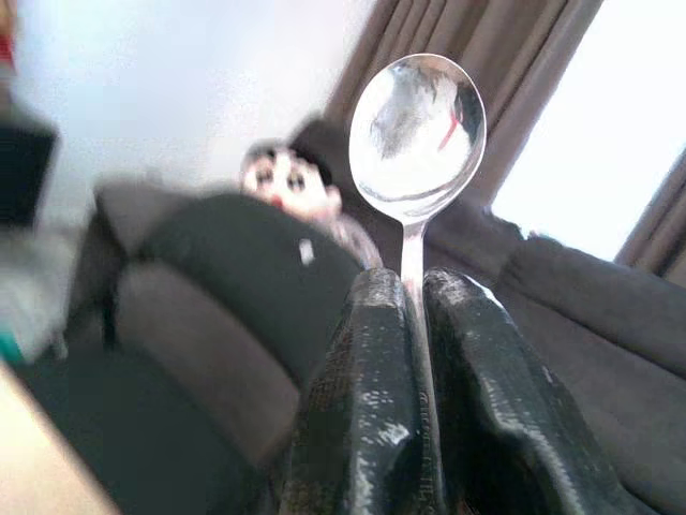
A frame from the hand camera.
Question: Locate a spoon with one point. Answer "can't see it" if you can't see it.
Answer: [417, 131]

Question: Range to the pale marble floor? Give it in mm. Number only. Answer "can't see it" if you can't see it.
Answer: can't see it

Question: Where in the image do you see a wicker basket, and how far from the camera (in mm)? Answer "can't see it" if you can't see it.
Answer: can't see it

